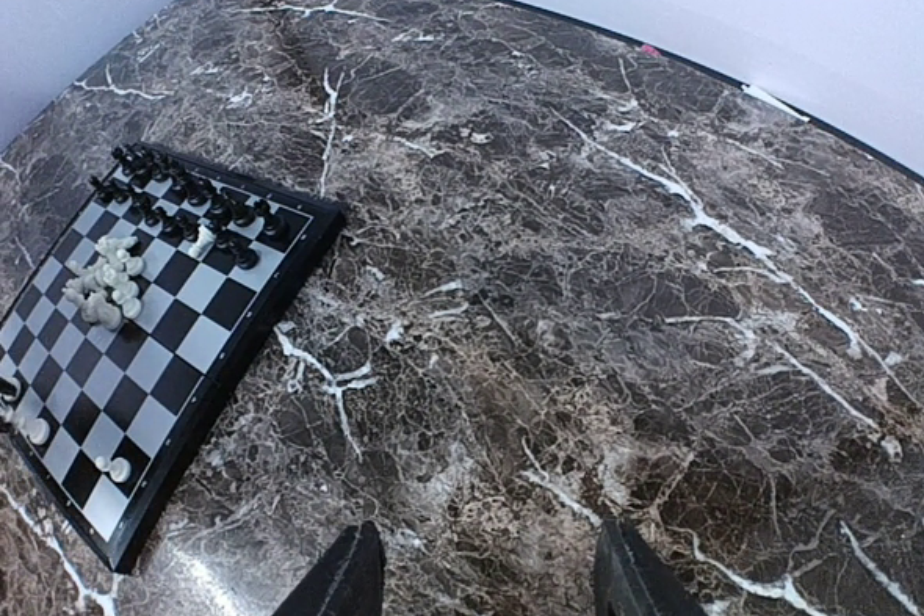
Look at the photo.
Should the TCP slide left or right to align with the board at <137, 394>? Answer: left
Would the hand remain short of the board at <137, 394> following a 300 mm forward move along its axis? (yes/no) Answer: No.
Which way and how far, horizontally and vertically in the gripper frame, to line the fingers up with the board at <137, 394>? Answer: 230 mm left, then 108 mm down.
